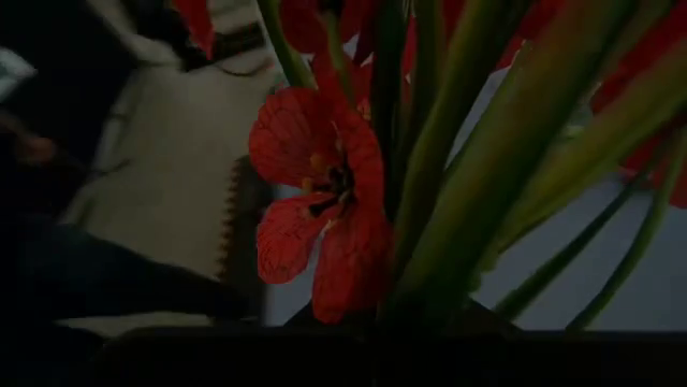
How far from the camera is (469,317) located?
0.06m

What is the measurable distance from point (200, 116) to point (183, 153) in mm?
279

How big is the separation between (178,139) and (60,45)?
104.0 centimetres

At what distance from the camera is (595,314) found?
328mm

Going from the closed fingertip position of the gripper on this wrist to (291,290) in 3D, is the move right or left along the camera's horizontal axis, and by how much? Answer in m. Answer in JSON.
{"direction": "left", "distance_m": 0.081}

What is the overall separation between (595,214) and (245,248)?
138.4 cm

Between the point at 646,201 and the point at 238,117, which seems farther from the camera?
the point at 238,117

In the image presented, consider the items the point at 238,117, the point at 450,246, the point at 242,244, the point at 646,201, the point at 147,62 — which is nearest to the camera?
the point at 450,246

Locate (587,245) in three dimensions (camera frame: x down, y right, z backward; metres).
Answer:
(0.051, 0.250, -0.359)

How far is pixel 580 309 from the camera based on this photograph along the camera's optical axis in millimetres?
335

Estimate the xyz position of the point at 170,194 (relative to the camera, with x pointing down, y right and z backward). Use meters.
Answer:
(-0.010, -0.952, -1.880)

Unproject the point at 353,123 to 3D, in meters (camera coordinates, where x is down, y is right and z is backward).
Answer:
(-0.018, 0.002, -0.084)

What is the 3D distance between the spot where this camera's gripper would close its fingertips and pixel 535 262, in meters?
0.33

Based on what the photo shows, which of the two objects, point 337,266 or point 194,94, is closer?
point 337,266

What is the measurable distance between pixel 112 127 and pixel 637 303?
296.9 centimetres

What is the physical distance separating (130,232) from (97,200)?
0.47m

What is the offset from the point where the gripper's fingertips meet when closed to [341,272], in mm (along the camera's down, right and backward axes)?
(-2, -12, 35)

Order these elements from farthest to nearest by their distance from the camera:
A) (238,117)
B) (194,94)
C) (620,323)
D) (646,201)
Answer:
(194,94)
(238,117)
(646,201)
(620,323)

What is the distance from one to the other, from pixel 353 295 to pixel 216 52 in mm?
854

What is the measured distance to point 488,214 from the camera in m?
0.06

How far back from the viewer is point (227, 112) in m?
2.08

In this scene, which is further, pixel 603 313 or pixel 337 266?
pixel 603 313

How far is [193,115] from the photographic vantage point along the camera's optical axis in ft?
7.17

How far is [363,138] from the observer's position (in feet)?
0.27

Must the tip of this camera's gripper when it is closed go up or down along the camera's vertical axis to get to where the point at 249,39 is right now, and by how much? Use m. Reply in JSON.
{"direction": "up", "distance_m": 0.363}

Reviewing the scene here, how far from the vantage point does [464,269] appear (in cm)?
6.4

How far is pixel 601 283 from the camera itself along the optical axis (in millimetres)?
339
